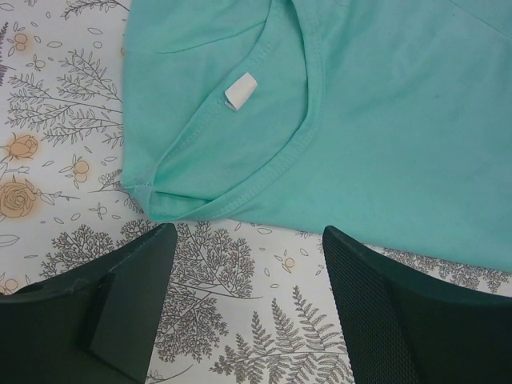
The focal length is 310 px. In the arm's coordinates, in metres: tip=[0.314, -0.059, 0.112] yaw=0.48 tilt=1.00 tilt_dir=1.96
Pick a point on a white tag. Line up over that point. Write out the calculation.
White tag: at (239, 90)
Spot straight below the gripper: (230, 232)
Gap right in the image ≈ 0.005 m
Gap up in the image ≈ 0.111 m
Image right, in the arm's axes = (cos(yaw), sin(yaw)) = (cos(0.48), sin(0.48)) = (0.887, 0.462)
Image up, in the arm's axes = (-sin(yaw), cos(yaw)) = (-0.462, 0.887)
Move = gap right * image right + gap up * image up = 0.005 * (0.887, 0.462) + 0.111 * (-0.462, 0.887) = (-0.047, 0.101) m
Target = tip + move = (0.314, -0.059) + (-0.047, 0.101) = (0.267, 0.042) m
Distance to move = sqrt((-0.047)^2 + 0.101^2) = 0.111 m
Lined up already (within 0.02 m)? 0.111 >= 0.02, so no
